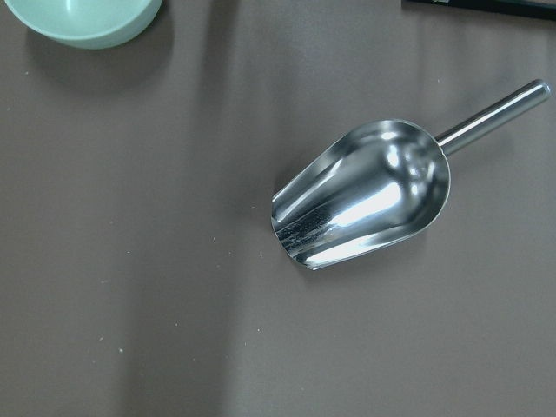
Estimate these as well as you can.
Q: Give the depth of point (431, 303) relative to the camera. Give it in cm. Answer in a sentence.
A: Point (431, 303) is at a depth of 34.4cm.
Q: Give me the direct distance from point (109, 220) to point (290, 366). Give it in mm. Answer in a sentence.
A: Between point (109, 220) and point (290, 366), the distance is 200mm.
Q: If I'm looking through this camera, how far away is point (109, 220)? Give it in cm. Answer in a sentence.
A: The depth of point (109, 220) is 34.9cm.
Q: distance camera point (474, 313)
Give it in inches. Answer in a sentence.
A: Along the camera's viewing axis, point (474, 313) is 13.5in out.
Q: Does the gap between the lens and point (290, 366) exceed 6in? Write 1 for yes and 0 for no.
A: 1
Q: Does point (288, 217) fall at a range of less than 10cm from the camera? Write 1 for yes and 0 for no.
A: 0
